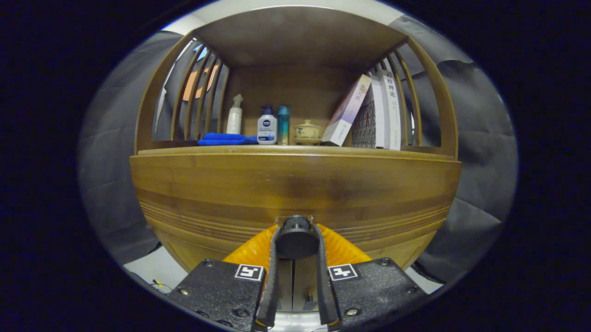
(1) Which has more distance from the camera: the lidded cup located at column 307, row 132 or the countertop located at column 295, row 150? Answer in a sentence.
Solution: Seen from the camera, of the countertop located at column 295, row 150 and the lidded cup located at column 307, row 132 the further one is the lidded cup.
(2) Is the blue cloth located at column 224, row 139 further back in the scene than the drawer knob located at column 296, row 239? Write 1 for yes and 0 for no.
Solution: 1
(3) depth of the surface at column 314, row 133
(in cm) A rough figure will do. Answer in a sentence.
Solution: Relative to the camera, the surface at column 314, row 133 sits at a depth of 40 centimetres.
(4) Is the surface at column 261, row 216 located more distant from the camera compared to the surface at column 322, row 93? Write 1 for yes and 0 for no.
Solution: 0
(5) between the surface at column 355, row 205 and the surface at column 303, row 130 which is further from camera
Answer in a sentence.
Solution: Given the surface at column 355, row 205 and the surface at column 303, row 130, the farther one from the lens is the surface at column 303, row 130.
